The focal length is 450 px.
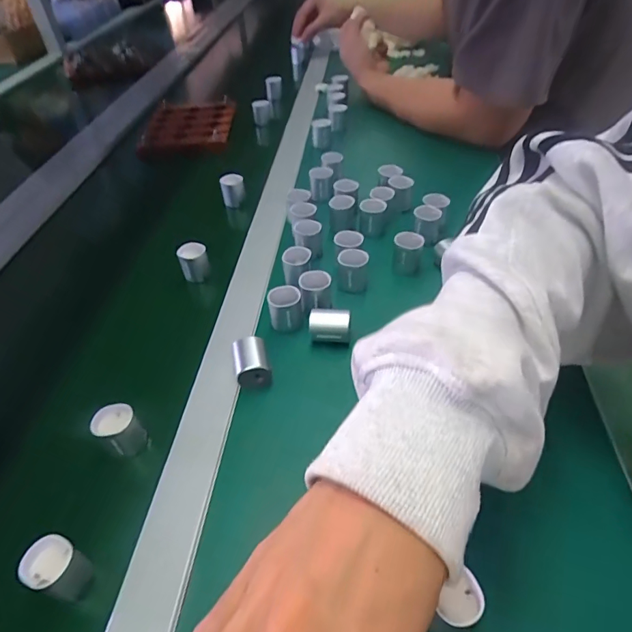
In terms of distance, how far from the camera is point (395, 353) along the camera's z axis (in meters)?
0.21

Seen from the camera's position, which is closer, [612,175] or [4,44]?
[612,175]

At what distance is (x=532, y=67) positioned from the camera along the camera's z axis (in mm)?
696

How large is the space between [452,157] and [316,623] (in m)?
0.70

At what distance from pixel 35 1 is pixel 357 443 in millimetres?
1394

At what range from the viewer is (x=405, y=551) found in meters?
0.16

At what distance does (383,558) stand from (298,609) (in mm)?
34

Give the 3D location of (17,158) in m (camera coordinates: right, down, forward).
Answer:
(-1.087, -0.575, 1.640)

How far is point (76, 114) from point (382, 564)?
4.903 ft

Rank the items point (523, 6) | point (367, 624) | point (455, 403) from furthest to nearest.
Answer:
1. point (523, 6)
2. point (455, 403)
3. point (367, 624)

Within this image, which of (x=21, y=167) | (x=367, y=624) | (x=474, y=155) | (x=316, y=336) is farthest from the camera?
(x=21, y=167)

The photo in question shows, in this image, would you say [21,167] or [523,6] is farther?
[21,167]

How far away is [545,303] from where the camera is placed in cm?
22.5

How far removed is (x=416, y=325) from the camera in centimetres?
20.9

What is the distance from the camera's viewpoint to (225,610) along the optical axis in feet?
0.57

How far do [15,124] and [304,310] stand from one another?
165.3 cm

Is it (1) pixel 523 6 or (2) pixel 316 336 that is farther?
(1) pixel 523 6

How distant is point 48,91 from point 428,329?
1644 mm

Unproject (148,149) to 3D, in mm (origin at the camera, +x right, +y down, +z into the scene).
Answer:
(-285, -284, 765)

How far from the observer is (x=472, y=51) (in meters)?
0.64

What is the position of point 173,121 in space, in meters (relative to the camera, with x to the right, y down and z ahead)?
(-0.258, -0.350, 0.812)

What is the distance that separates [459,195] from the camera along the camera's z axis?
0.72m

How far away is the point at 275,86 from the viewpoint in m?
0.91
